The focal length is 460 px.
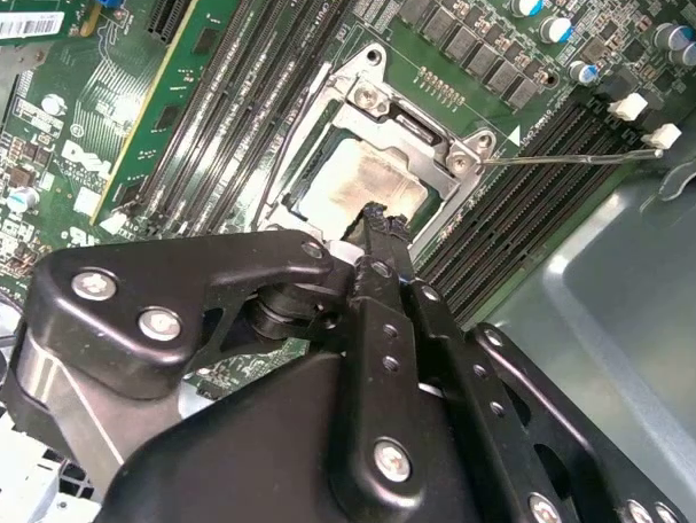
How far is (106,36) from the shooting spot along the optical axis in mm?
163

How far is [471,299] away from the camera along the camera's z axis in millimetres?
223

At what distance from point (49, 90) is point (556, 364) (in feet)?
0.737

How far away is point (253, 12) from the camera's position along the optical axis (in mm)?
159

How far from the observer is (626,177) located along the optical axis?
0.640ft

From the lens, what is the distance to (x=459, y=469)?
7.5 cm

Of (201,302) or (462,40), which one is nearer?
(201,302)

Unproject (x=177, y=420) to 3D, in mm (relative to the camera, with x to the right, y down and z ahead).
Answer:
(-25, 24, 67)

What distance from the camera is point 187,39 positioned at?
139 millimetres

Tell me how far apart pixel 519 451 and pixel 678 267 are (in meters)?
0.127

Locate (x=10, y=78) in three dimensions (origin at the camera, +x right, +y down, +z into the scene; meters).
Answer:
(-0.125, -0.068, 0.166)

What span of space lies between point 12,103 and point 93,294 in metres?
0.155

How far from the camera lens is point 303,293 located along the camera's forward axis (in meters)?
0.108

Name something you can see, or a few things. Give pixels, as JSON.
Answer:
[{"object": "thin wire locking lever", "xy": [563, 161]}]

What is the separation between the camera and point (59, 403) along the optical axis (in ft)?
0.221

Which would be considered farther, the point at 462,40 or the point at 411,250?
the point at 411,250

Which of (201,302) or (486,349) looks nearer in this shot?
(201,302)

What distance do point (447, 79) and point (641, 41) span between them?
0.239ft
